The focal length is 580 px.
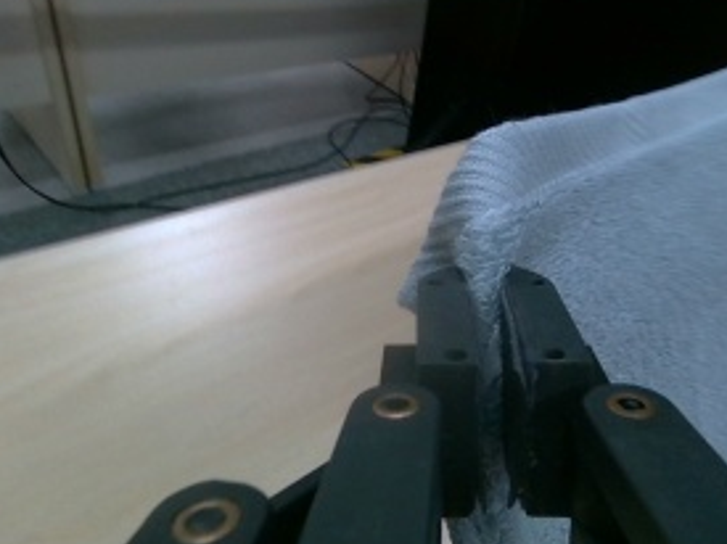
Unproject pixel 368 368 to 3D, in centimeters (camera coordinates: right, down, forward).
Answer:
(0.4, 5.6, 33.2)

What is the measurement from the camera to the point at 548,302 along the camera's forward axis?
0.307 feet

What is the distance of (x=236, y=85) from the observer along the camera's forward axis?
2.048 meters

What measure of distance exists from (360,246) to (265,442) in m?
0.171

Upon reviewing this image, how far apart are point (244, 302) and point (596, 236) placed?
0.817 ft

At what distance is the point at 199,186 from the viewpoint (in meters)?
1.581

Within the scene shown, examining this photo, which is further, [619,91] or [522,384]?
[619,91]

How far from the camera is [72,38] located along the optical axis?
4.200 ft

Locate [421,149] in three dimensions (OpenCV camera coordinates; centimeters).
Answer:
(16.6, -34.3, 159.9)

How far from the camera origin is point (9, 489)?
260 mm

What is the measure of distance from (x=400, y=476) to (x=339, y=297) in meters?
0.316

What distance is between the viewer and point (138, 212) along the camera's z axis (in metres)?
1.460

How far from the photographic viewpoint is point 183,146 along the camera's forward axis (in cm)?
171.5

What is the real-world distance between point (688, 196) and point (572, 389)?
13.0 cm

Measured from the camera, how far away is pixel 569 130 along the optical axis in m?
0.165

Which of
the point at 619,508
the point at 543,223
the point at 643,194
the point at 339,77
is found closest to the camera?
the point at 619,508

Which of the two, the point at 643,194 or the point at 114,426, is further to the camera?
the point at 114,426
